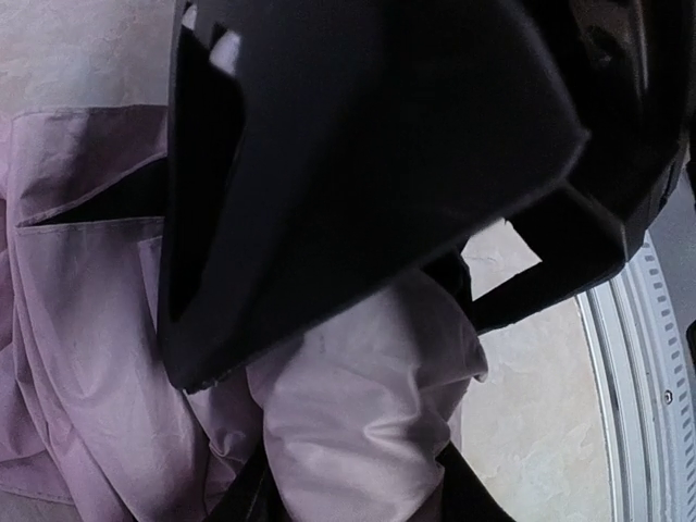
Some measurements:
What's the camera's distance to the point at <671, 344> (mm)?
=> I'd say 209mm.
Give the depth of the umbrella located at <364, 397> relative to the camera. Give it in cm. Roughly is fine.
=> Close to 6cm.
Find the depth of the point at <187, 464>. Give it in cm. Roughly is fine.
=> About 9cm.
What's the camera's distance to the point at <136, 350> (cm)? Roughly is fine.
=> 10cm or so.
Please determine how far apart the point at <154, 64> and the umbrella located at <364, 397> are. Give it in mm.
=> Approximately 172mm.
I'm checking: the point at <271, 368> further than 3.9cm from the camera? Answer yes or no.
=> yes
